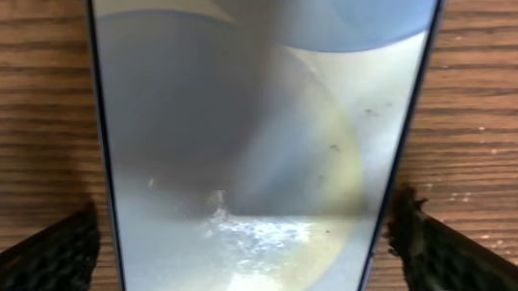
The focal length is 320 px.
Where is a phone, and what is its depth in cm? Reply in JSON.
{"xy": [263, 38], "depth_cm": 7.1}
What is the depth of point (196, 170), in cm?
8.5
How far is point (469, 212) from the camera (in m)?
0.100
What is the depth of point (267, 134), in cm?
8.1
